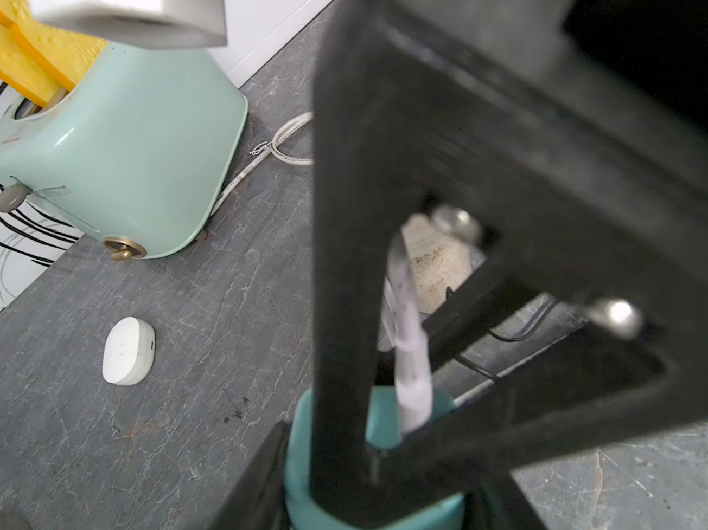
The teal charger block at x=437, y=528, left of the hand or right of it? Right.
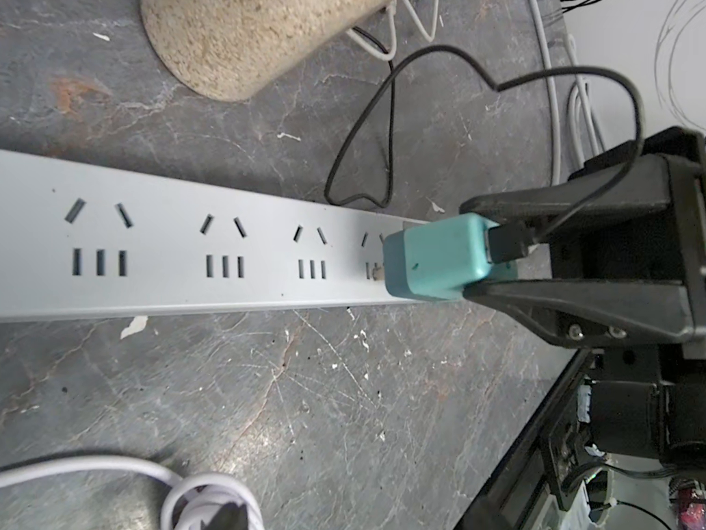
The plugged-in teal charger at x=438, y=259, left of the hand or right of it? Right.
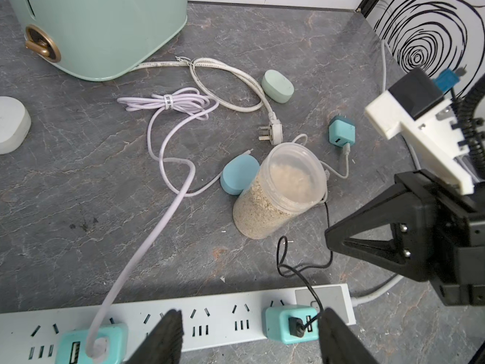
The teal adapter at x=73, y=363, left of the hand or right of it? Left.
